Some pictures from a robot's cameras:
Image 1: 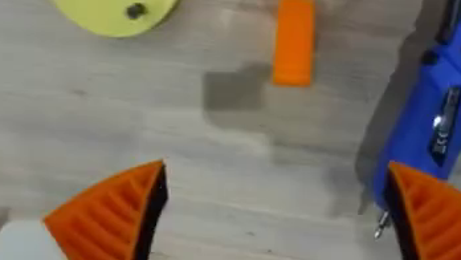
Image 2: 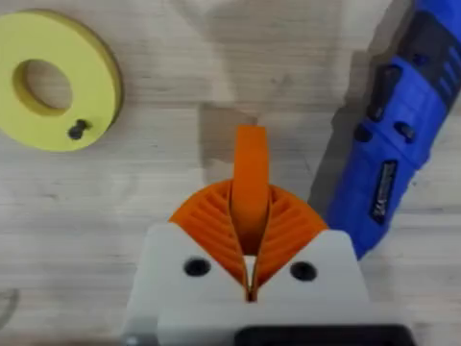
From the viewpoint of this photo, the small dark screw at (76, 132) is 22.4 cm away.
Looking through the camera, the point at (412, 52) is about 19.9 cm away.
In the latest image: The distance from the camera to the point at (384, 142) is 22.1 cm.
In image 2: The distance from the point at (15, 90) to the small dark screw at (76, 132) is 4.6 cm.
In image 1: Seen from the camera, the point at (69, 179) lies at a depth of 38.2 cm.
